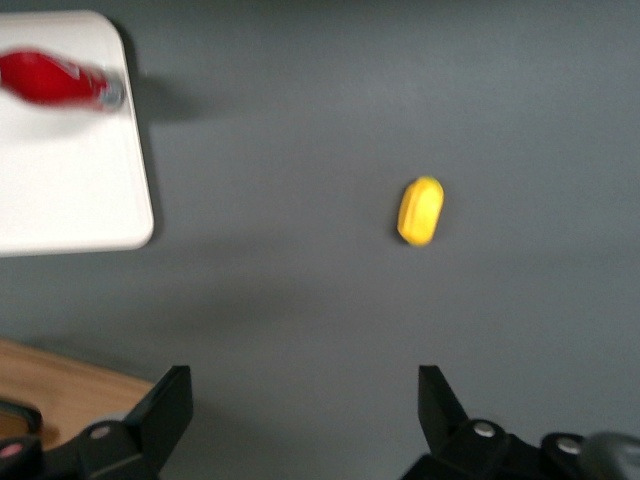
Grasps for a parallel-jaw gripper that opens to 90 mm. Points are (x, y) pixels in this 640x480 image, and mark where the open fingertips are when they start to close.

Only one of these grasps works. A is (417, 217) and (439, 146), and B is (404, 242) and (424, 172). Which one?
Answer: B

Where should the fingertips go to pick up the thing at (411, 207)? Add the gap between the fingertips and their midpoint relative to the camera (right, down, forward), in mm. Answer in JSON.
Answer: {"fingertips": [[391, 203], [440, 214]], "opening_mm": 64, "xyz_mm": [114, -39, 480]}

